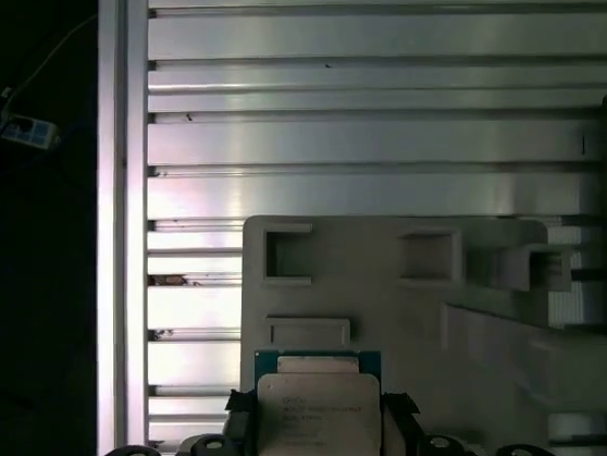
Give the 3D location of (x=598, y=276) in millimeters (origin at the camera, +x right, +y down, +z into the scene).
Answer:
(215, 36, 313)

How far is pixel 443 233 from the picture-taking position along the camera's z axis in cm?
27.0

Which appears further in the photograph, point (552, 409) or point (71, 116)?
point (71, 116)

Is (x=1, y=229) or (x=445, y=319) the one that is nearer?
(x=445, y=319)

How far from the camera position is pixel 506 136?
320 millimetres

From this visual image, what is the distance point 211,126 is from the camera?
316 mm

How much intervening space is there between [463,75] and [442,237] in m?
0.13

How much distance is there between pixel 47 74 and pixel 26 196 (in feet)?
1.10

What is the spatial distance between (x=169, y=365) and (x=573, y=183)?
12.70 inches

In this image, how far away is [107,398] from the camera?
299 millimetres

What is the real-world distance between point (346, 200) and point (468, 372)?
0.15 meters

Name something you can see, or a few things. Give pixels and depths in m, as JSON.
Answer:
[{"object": "ribbed metal table", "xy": [381, 142], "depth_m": 0.318}, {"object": "grey tray", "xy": [412, 306], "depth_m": 0.303}, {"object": "cpu", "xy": [318, 427], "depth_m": 0.139}]

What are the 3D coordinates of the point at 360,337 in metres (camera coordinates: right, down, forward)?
(0.040, 0.077, 0.301)

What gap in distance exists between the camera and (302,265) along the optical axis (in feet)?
1.00

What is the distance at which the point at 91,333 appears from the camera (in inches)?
43.02

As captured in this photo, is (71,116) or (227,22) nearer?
(227,22)

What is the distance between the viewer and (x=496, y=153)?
0.32m

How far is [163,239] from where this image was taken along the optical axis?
31.0 cm
